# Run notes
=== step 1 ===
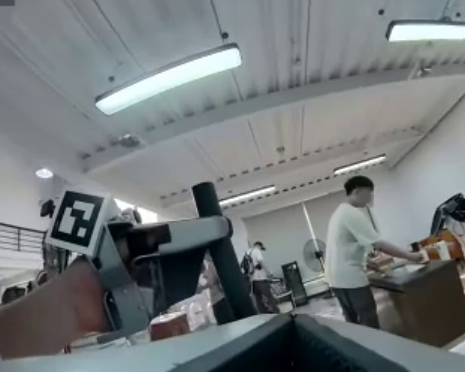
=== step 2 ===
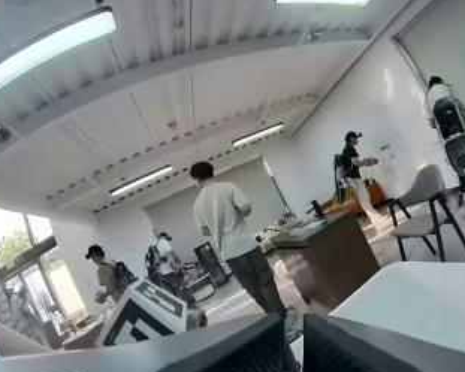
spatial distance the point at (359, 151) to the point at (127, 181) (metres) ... 4.7
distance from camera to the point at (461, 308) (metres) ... 0.4
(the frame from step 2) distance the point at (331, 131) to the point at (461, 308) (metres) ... 4.9
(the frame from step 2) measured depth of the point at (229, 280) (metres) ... 5.0
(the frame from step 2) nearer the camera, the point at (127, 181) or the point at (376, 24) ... point at (376, 24)
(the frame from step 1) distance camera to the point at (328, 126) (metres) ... 3.3
